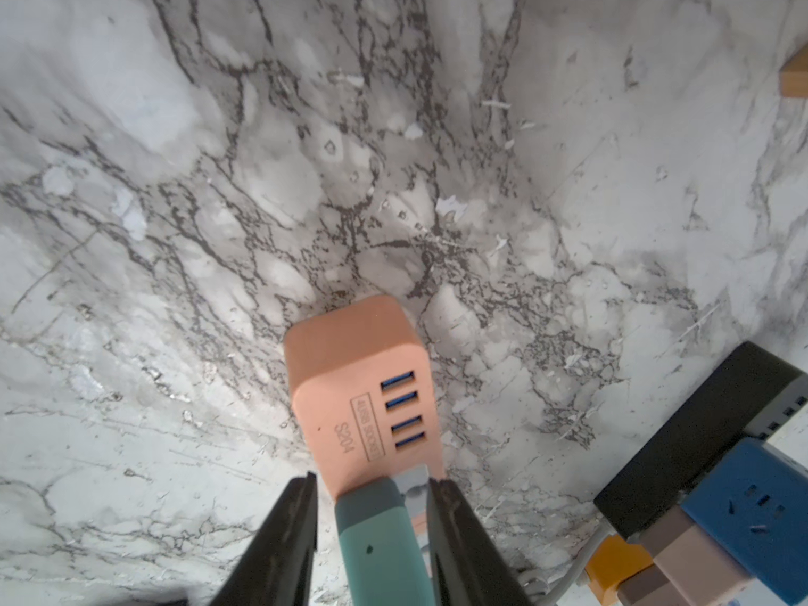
what in-plane offset gets the end effector aligned with the teal plug at (373, 542) in the wrist cam view
Use a full sentence. -> For a straight-on approach to the teal plug at (373, 542), shift the end effector 1 millimetre right and 43 millimetres down.
Along the approach direction, how far must the gripper still advance to reach the teal plug at (373, 542)? Use a full sentence. -> Along where the gripper points, the separation between its tips and the teal plug at (373, 542) is 14 millimetres.
